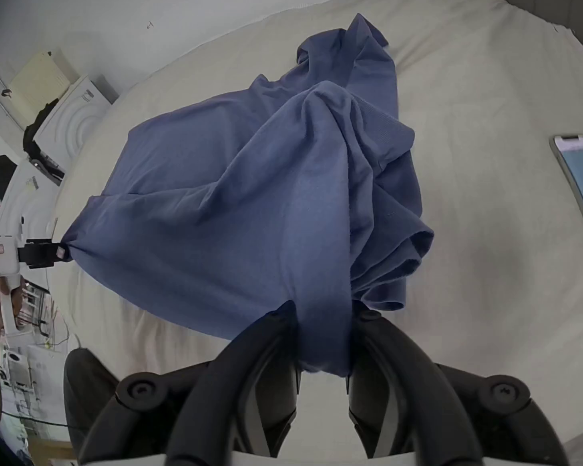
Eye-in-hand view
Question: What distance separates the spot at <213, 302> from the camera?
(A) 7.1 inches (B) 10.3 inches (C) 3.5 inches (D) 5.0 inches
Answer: (A) 7.1 inches

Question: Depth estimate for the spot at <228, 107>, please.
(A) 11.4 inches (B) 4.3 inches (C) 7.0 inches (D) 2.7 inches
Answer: (A) 11.4 inches

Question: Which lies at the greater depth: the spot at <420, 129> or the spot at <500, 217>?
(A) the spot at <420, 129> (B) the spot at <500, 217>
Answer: (A) the spot at <420, 129>

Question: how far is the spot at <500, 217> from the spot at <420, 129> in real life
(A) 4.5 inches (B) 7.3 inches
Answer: (A) 4.5 inches

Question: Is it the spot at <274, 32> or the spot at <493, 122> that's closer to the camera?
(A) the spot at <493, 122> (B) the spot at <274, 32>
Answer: (A) the spot at <493, 122>

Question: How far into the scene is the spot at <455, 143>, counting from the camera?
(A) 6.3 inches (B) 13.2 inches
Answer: (A) 6.3 inches

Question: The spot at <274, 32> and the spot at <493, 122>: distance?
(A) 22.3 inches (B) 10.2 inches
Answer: (A) 22.3 inches

